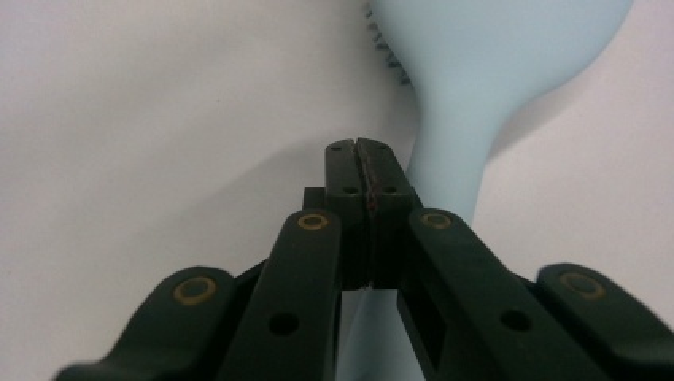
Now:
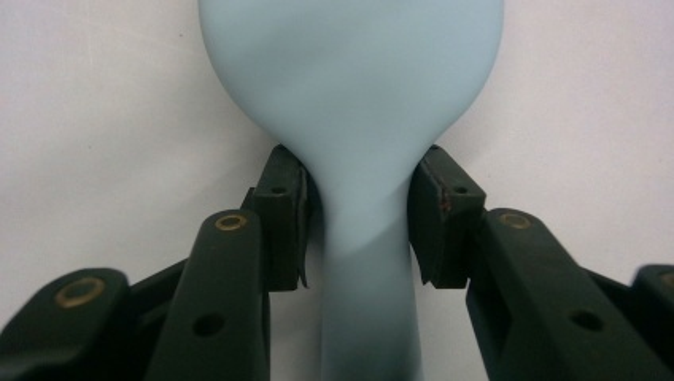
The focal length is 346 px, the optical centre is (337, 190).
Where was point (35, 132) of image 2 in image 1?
[166, 88]
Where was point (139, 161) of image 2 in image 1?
[264, 112]
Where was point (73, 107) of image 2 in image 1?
[198, 62]
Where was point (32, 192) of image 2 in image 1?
[170, 145]
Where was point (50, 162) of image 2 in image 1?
[182, 116]
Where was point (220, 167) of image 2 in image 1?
[339, 115]
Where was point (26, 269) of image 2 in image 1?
[173, 214]
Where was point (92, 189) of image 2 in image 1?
[224, 140]
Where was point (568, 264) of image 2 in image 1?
on the gripper
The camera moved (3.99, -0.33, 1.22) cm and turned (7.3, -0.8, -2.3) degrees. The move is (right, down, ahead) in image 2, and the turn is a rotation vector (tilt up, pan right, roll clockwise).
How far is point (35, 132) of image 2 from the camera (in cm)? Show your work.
Same point in image 1: (166, 88)
Lens distortion: small
With the camera's turn undone = (166, 88) rotated by (-7.3, 0.8, 2.3) degrees = (180, 129)
Shift in x = 180 - 35 = 145 px
Pixels from centre = 180 - 337 = -157 px
Depth = (focal length * move right - pixels from centre * move ahead) / shift = (346 * 3.99 - (-157) * 1.22) / 145 = (1380.54 - (-191.54)) / 145 = 1572.08 / 145 = 10.8 cm
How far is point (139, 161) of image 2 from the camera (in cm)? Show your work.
Same point in image 1: (264, 112)
Lens distortion: small
With the camera's turn undone = (264, 112) rotated by (-7.3, 0.8, 2.3) degrees = (273, 155)
Shift in x = 273 - 139 = 134 px
Pixels from centre = 273 - 337 = -64 px
Depth = (focal length * move right - pixels from centre * move ahead) / shift = (346 * 3.99 - (-64) * 1.22) / 134 = (1380.54 - (-78.08)) / 134 = 1458.62 / 134 = 10.9 cm
